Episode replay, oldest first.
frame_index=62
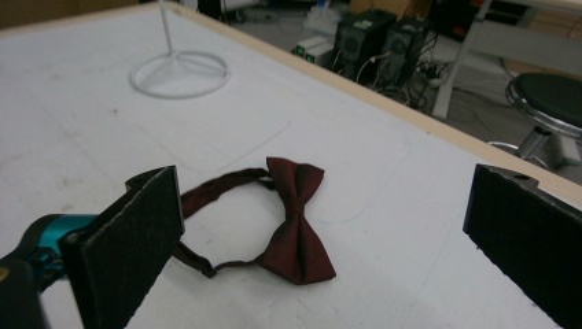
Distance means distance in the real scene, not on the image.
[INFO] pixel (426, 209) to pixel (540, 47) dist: 165 centimetres
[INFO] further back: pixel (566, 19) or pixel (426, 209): pixel (566, 19)
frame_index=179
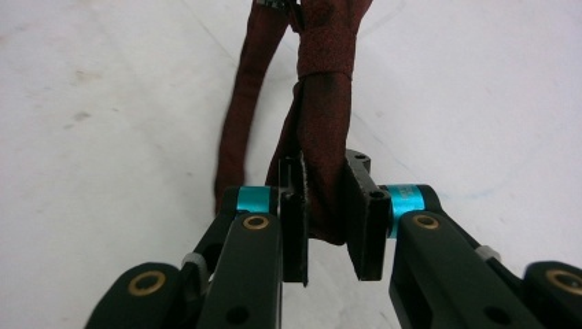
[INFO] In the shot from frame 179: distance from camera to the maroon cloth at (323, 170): 9 centimetres
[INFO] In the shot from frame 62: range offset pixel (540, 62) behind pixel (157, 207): 137 centimetres
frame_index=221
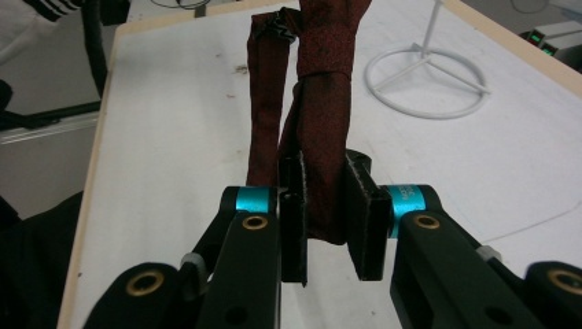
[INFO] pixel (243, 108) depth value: 34 centimetres
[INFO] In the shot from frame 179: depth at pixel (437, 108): 19 centimetres
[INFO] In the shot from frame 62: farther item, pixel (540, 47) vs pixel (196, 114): pixel (540, 47)
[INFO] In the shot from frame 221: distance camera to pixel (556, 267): 5 centimetres
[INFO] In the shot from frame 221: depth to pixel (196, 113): 34 centimetres
